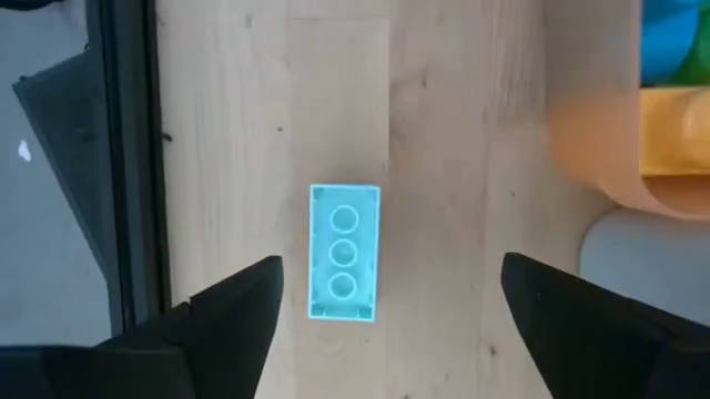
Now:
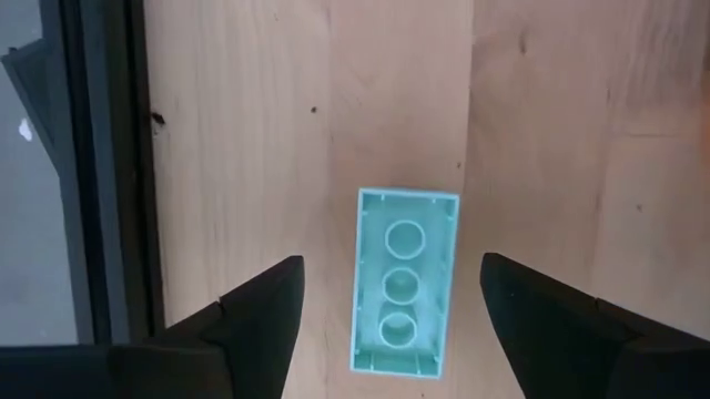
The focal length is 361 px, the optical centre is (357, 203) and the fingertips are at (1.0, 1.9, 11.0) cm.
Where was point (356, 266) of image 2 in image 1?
[310, 238]
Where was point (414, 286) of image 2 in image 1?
[352, 253]
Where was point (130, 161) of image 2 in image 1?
[147, 169]
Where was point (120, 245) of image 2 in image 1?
[141, 229]
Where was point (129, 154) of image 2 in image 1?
[147, 164]
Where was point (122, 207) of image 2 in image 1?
[143, 202]
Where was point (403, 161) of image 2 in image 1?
[343, 163]
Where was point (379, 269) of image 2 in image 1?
[328, 241]
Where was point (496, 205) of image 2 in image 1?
[411, 194]
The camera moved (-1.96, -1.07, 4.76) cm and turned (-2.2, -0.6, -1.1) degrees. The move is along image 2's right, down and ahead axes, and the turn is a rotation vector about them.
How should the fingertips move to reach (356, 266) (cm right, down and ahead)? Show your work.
In image 1: (310, 238)
Lens distortion: small
Corrected for the turn = (310, 238) rotated by (2.2, 0.6, 1.1) degrees = (313, 223)
Parallax in x = 313 − 356 = -43 px
Pixels from centre = 313 − 357 = -44 px
Depth = (focal length × move right − pixels from centre × move ahead) / parallax = (361 × (-1.96) − (-44) × 4.76) / (-43) = (-707.56 − (-209.44)) / (-43) = -498.12 / (-43) = 11.6 cm
Right of the camera = (x − centre x) × depth / focal length = (356 − 357) × 11.6 / 361 = 0.0 cm
Down from the camera = (y − centre y) × depth / focal length = (266 − 203) × 11.6 / 361 = 2.0 cm
From the fingertips = (right, down, depth) − fingertips = (0.0, 2.0, 11.6) − (1.0, 1.9, 11.0) = (-1.0, 0.1, 0.6) cm
If I closed now, would that point be between the fingertips? maybe
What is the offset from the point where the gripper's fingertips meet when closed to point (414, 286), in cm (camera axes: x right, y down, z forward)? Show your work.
In image 1: (352, 253)
Lens distortion: small
Corrected for the turn = (352, 253) rotated by (2.2, 0.6, 1.1) degrees = (355, 239)
Parallax in x = 355 − 414 = -59 px
Pixels from centre = 355 − 357 = -2 px
Depth = (focal length × move right − pixels from centre × move ahead) / parallax = (361 × (-1.96) − (-2) × 4.76) / (-59) = (-707.56 − (-9.52)) / (-59) = -698.04 / (-59) = 11.8 cm
Right of the camera = (x − centre x) × depth / focal length = (414 − 357) × 11.8 / 361 = 1.9 cm
Down from the camera = (y − centre y) × depth / focal length = (286 − 203) × 11.8 / 361 = 2.7 cm
From the fingertips = (right, down, depth) − fingertips = (1.9, 2.7, 11.8) − (1.0, 1.9, 11.0) = (0.9, 0.8, 0.8) cm
If I closed now, would that point be between the fingertips? maybe
